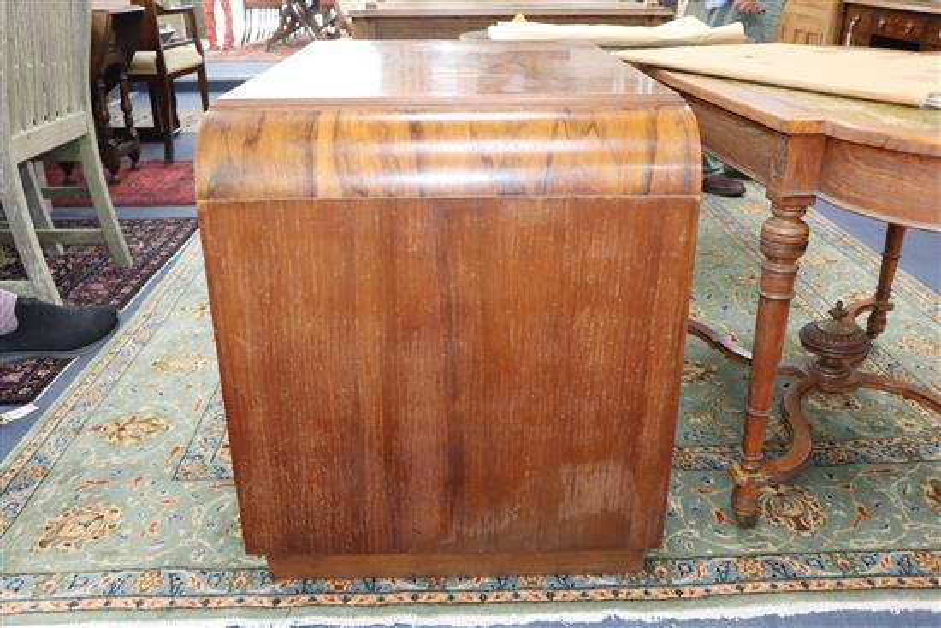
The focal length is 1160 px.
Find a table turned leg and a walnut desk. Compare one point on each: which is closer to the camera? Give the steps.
Table turned leg: at (769, 346), depth ≈ 207.1 cm
Walnut desk: at (449, 303), depth ≈ 186.9 cm
Compare the depths: 186.9 < 207.1
Answer: walnut desk
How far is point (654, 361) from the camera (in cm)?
190.5
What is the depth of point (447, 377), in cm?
191.4
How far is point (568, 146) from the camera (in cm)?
181.3
